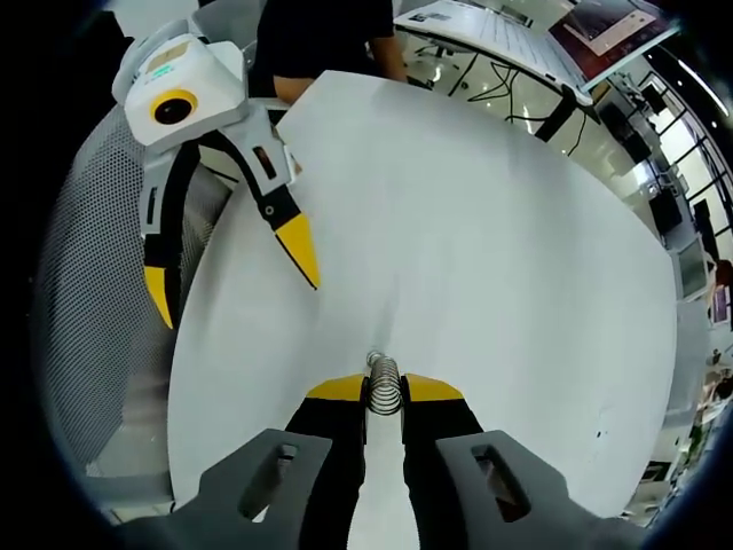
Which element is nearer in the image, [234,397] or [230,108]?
[230,108]

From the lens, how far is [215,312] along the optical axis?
19.3 centimetres

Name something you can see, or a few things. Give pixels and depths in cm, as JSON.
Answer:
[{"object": "spring", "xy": [386, 371], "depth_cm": 11.6}]

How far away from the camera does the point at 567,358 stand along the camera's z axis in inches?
8.59

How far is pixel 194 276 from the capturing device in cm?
21.5

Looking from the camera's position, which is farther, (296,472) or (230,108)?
(230,108)

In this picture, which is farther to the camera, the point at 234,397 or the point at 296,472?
the point at 234,397

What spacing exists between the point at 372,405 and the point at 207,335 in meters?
0.182

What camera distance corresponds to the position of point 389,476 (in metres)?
0.167

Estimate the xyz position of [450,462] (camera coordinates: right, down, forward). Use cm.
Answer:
(1.9, 4.8, 4.4)

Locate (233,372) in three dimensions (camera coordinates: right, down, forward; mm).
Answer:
(-130, 93, 180)

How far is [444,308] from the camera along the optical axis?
0.219 meters

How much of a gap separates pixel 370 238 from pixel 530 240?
19.8 centimetres

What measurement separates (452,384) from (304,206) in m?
0.225

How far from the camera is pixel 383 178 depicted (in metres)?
0.252

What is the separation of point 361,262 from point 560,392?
11.29 inches

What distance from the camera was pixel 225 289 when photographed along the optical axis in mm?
200

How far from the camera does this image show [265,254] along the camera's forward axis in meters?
0.214
